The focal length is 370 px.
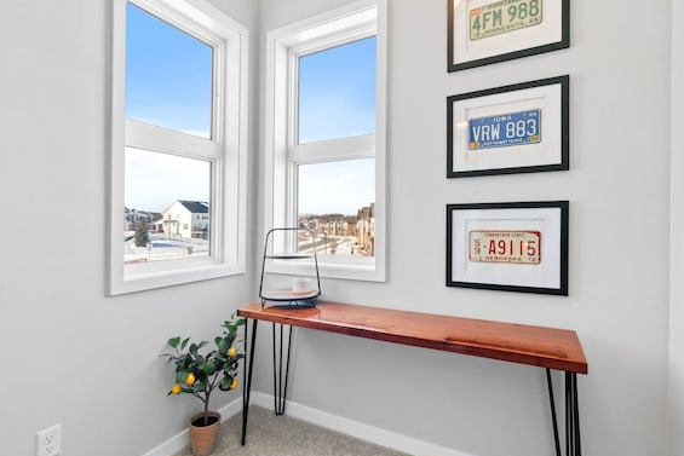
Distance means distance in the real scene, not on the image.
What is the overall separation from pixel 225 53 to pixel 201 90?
29 centimetres

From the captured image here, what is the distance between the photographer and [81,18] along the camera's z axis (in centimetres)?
143

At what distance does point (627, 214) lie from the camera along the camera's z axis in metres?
1.34

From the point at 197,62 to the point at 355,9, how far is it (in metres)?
0.93

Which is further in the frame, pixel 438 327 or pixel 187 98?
pixel 187 98

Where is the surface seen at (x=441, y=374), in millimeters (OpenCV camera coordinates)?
(464, 683, 1707)

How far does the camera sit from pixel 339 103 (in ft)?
7.10

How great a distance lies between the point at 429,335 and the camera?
4.51ft

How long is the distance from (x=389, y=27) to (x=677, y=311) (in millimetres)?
1660

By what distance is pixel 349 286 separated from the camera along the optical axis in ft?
6.39

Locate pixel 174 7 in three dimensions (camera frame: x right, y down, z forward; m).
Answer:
(-0.85, -1.12, 1.88)

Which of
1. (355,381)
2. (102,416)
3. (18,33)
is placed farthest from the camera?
(355,381)

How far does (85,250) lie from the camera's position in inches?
57.0

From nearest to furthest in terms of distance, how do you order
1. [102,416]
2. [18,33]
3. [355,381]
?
[18,33] < [102,416] < [355,381]

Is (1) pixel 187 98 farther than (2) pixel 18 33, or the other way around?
(1) pixel 187 98

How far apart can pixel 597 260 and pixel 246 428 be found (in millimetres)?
1836

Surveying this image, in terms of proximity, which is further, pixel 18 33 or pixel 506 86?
pixel 506 86

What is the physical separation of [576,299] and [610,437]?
53 centimetres

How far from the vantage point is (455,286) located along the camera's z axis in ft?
5.43

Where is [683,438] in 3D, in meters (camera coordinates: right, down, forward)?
(1.07, 0.66, 1.14)

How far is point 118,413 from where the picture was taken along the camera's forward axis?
1568 mm

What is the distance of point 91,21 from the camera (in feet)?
4.78

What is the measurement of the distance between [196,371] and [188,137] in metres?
1.20
